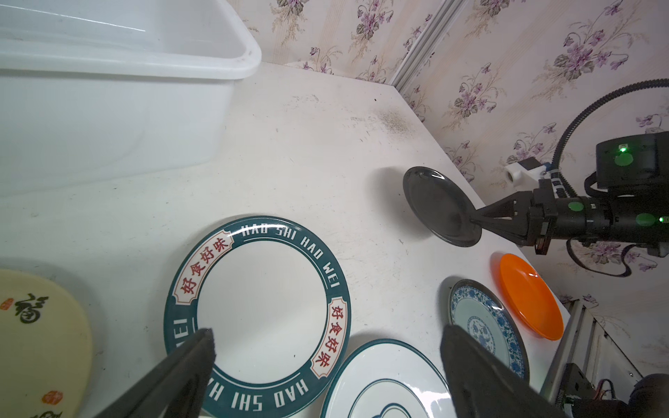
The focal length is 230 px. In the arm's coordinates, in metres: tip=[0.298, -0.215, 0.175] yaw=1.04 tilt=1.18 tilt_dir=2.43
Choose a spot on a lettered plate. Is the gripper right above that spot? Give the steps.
Lettered plate: pixel (259, 286)
Where the gripper would land: (257, 375)
Error right in the picture ≈ -0.013 m
Error up in the picture ≈ 0.073 m
Picture right, in the arm's axes = (cos(yaw), sin(yaw)) = (cos(1.04), sin(1.04)) = (0.506, 0.862)
Picture up, in the arm's axes = (-sin(yaw), cos(yaw)) = (-0.862, 0.506)
Move = error right × picture right + error up × picture up = -0.013 × (0.506, 0.862) + 0.073 × (-0.862, 0.506) = (-0.070, 0.026) m
Target = tip + move = (0.298, -0.215) + (-0.070, 0.026) = (0.228, -0.189) m
Length of the move = √((-0.070)² + 0.026²) = 0.075 m
Lined up (within 0.02 m)? 0.075 ≥ 0.02, so no
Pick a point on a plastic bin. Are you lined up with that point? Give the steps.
Plastic bin: pixel (119, 74)
Where the gripper would land: (257, 375)
Error right in the picture ≈ -0.144 m
Error up in the picture ≈ 0.142 m
Picture right, in the arm's axes = (cos(yaw), sin(yaw)) = (cos(1.04), sin(1.04)) = (0.506, 0.862)
Picture up, in the arm's axes = (-sin(yaw), cos(yaw)) = (-0.862, 0.506)
Move = error right × picture right + error up × picture up = -0.144 × (0.506, 0.862) + 0.142 × (-0.862, 0.506) = (-0.195, -0.052) m
Target = tip + move = (0.298, -0.215) + (-0.195, -0.052) = (0.103, -0.267) m
Length of the move = √((-0.195)² + (-0.052)²) = 0.202 m
Lined up (within 0.02 m)? 0.202 ≥ 0.02, so no
